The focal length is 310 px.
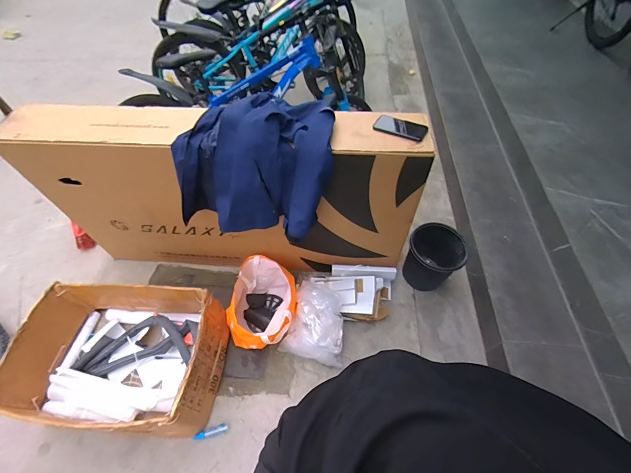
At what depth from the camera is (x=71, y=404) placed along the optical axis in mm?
1137

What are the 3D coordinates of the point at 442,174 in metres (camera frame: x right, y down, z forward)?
(0.753, -0.370, 1.864)

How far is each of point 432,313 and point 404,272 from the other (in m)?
0.213

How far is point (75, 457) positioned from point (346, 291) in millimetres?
1127

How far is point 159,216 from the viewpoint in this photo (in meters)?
1.269

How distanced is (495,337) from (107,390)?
149.4 cm

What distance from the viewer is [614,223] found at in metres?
1.241

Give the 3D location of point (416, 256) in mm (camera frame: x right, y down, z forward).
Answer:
(420, 84, 1313)

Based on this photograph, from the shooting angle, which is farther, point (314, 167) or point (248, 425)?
point (248, 425)

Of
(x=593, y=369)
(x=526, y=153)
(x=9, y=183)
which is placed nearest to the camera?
(x=593, y=369)

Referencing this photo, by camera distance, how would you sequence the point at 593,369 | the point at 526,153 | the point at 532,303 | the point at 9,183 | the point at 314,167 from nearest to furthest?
the point at 314,167, the point at 593,369, the point at 532,303, the point at 526,153, the point at 9,183

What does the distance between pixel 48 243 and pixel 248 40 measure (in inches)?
59.09

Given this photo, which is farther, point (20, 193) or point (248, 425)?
point (20, 193)

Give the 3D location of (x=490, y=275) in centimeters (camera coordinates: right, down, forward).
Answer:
(73.1, 16.5, 131.4)

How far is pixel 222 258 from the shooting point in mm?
1497

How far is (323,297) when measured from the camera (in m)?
1.177

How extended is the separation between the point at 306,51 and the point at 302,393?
4.545ft

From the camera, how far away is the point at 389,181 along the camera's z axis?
1.028 m

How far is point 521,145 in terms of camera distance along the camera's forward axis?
163.3 centimetres

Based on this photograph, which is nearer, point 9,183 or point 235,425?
point 235,425

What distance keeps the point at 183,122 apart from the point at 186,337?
2.590ft

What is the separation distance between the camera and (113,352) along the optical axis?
1.257 meters

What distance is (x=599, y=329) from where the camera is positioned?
1.071 meters
